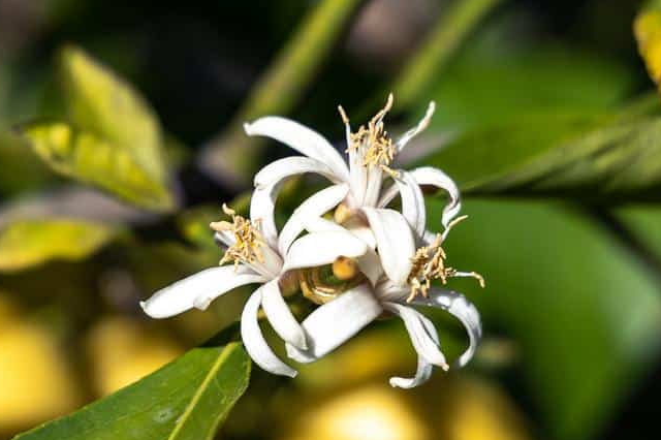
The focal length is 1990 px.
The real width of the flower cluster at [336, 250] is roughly 5.5 cm.
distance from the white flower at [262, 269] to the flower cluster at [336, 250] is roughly 1.8 cm
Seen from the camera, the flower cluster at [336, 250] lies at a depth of 31.5 cm.
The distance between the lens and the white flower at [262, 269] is 32.8 cm.
